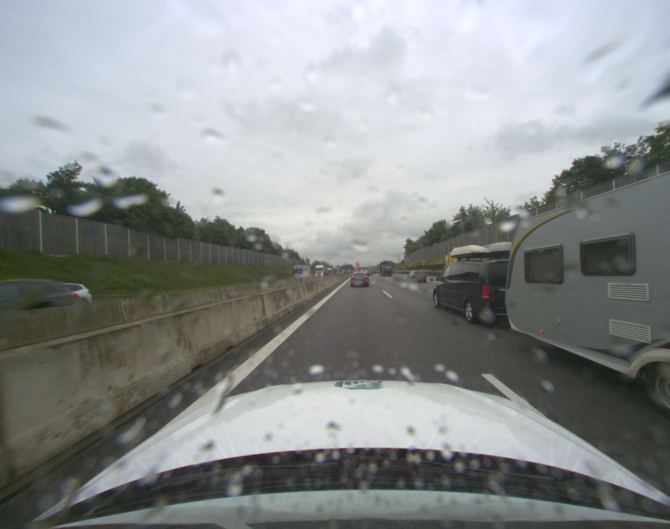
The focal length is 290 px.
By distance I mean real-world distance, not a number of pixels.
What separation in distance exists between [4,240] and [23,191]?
1034cm

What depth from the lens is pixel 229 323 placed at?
20.1 ft

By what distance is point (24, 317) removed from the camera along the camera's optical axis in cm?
641

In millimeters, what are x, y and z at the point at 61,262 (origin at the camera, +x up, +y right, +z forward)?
(124, -28501, 33034)

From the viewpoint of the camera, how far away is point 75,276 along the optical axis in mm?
32663

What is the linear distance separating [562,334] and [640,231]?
69.7 inches

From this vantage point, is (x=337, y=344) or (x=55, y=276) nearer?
(x=337, y=344)

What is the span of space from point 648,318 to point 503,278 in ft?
11.3

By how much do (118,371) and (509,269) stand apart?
690 centimetres

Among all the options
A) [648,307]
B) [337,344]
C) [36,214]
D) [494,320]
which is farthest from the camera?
[36,214]

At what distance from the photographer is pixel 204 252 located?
67580 mm

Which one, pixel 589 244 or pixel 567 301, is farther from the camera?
pixel 567 301

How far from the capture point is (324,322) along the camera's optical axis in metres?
8.72

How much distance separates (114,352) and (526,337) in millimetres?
6391

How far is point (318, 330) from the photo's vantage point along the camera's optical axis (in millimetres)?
7603

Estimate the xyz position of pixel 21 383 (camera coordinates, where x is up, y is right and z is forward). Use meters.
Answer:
(-0.93, -2.46, 2.49)

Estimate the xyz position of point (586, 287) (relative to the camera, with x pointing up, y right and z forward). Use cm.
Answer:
(-30, 334, 368)

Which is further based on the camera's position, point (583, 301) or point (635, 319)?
point (583, 301)

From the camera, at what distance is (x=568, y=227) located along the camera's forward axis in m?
3.97

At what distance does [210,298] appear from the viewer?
13.7m

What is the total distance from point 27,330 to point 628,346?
10036 millimetres

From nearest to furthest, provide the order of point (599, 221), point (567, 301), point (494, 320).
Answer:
point (599, 221) → point (567, 301) → point (494, 320)

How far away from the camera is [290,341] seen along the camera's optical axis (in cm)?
650
